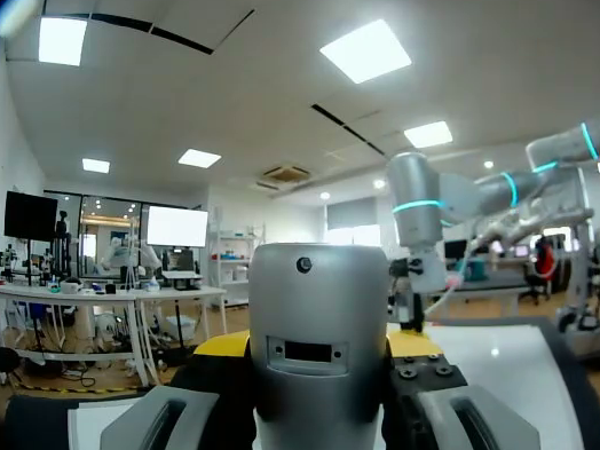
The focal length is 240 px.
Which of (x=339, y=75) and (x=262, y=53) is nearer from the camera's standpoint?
(x=262, y=53)

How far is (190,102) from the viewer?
2202 millimetres

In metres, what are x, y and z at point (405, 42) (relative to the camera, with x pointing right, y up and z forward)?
(0.822, 1.515, 1.436)

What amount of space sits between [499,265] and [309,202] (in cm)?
465.3

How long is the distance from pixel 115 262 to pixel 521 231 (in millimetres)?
4760

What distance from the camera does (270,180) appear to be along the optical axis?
4.904 metres

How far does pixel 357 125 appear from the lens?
9.456 ft

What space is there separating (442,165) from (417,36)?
9.607 feet

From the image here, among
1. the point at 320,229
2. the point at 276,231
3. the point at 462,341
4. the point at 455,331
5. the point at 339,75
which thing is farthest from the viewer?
the point at 320,229

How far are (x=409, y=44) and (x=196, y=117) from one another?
2.382 meters

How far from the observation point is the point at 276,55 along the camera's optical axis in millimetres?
1691

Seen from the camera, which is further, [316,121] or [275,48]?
[316,121]

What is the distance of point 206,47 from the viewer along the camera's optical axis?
1.475m

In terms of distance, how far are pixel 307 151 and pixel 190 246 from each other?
2.318 meters

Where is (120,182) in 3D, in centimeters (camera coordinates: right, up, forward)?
(-393.2, 92.7, 417.7)

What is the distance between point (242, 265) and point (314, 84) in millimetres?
3887

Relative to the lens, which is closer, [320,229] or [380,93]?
[380,93]

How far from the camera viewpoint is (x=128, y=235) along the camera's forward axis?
2345 mm

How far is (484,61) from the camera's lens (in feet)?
4.435

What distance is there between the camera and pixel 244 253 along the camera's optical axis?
5.299 meters

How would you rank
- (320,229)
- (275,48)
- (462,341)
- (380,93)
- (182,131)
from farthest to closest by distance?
1. (320,229)
2. (182,131)
3. (380,93)
4. (275,48)
5. (462,341)

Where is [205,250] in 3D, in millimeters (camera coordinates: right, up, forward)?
(-1997, -519, 4831)

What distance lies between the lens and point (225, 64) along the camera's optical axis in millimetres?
1729
